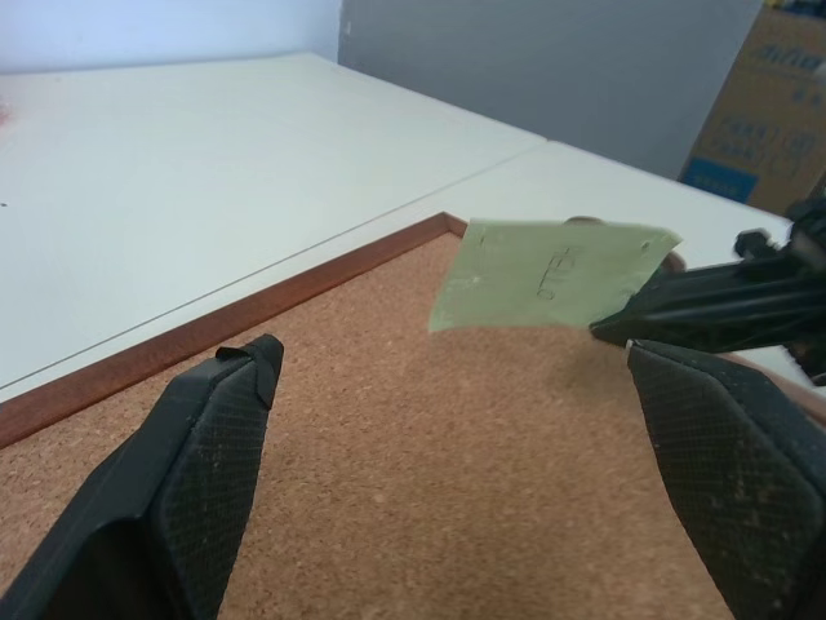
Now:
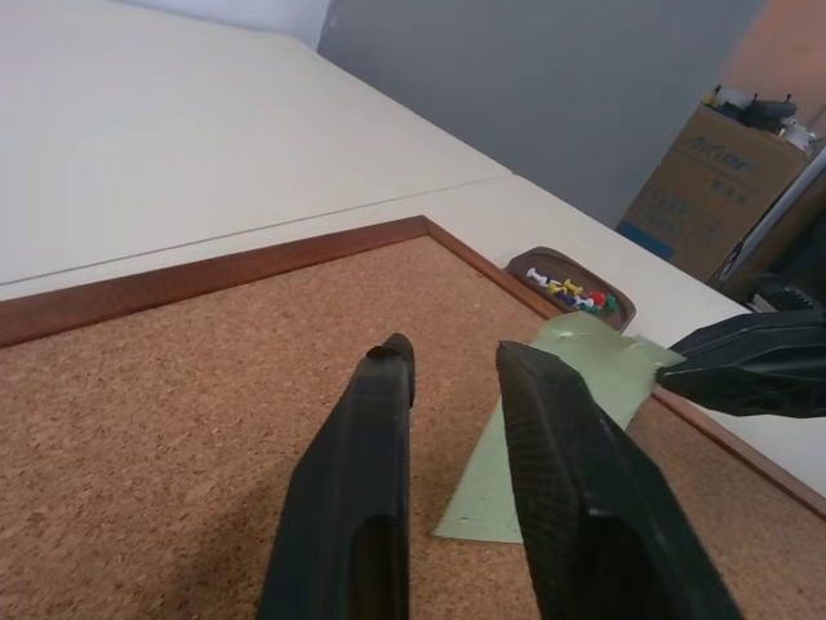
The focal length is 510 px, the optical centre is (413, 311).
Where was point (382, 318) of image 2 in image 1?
[401, 328]
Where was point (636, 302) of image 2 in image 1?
[687, 258]
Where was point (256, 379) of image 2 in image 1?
[278, 411]
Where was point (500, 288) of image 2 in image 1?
hidden
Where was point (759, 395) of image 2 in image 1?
moved
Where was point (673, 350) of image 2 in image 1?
moved
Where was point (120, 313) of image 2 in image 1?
[156, 370]
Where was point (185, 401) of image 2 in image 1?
hidden
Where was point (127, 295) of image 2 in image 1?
[160, 352]
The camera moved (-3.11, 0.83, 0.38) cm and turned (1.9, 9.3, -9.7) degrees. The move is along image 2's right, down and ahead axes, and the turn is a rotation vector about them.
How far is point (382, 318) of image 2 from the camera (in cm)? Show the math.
Match in image 1: (401, 328)
Lens distortion: small
Without the rotation = (401, 328) rotated by (-1.9, -9.3, 9.7) degrees = (313, 336)
Disparity in x = 313 - 382 = -69 px
Pixels from centre = 313 - 413 = -100 px
Depth = (focal length * move right - pixels from centre * move ahead) / disparity = (510 * (-3.11) - (-100) * 0.38) / (-69) = (-1586.1 - (-38)) / (-69) = -1548.1 / (-69) = 22.4 cm
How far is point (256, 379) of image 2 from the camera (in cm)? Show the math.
Match in image 1: (278, 411)
Lens distortion: small
Without the rotation = (278, 411) rotated by (-1.9, -9.3, 9.7) degrees = (166, 402)
Disparity in x = 166 - 256 = -90 px
Pixels from centre = 166 - 413 = -247 px
Depth = (focal length * move right - pixels from centre * move ahead) / disparity = (510 * (-3.11) - (-247) * 0.38) / (-90) = (-1586.1 - (-93.86)) / (-90) = -1492.24 / (-90) = 16.6 cm
